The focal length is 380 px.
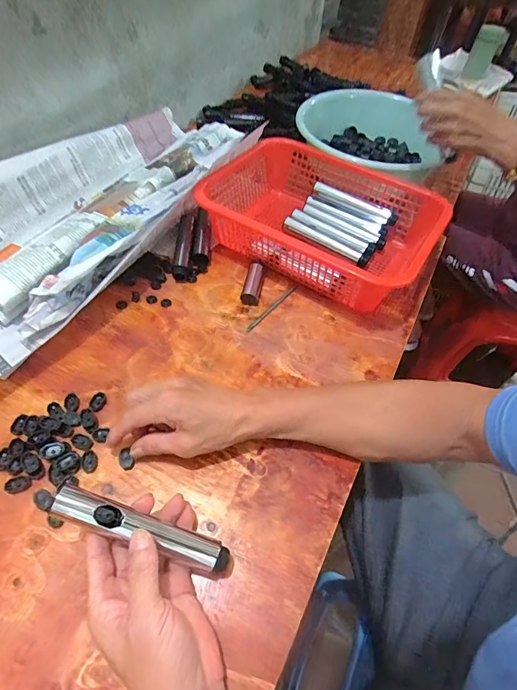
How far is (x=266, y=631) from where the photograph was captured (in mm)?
318

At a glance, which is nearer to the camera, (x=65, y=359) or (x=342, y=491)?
(x=342, y=491)

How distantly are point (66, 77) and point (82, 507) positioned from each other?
61.5cm

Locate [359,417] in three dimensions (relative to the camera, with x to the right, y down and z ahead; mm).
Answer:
(103, 73, 386)

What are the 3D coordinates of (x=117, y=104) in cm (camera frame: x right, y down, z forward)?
(-24.8, -42.2, 66.4)

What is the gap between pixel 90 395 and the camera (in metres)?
0.439

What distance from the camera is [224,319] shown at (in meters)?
0.525

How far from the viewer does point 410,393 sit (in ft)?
1.288

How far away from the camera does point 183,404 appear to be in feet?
1.176

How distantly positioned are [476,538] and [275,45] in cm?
120.9

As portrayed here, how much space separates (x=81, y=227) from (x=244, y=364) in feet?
0.999

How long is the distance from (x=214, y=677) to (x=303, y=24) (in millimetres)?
1415

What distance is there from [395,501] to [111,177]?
66.9cm

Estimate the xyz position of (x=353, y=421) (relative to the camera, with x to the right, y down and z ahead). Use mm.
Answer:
(97, 78, 385)

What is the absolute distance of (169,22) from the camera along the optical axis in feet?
2.246

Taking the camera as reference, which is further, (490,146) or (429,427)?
(490,146)

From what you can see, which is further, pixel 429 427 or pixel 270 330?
pixel 270 330

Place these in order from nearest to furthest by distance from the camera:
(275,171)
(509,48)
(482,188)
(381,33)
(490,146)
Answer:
(490,146) < (275,171) < (482,188) < (381,33) < (509,48)

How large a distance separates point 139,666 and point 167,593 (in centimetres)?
5.9

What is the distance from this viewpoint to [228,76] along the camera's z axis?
2.965 ft

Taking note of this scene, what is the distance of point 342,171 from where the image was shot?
63.7 cm

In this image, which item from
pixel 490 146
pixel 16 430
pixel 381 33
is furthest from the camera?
pixel 381 33

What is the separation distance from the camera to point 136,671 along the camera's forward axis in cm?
25.0
